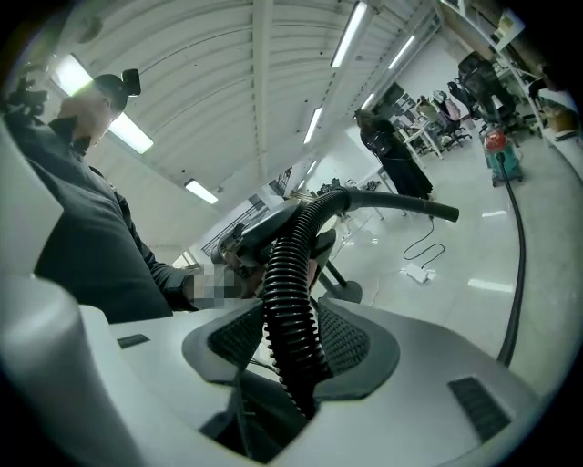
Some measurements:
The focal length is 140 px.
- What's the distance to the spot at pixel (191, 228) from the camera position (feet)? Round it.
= 11
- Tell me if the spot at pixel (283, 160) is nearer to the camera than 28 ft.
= yes
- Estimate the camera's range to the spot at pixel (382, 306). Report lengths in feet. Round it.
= 3
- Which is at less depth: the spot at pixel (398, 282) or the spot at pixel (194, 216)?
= spot at pixel (398, 282)
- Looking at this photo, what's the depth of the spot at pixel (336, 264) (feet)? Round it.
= 7
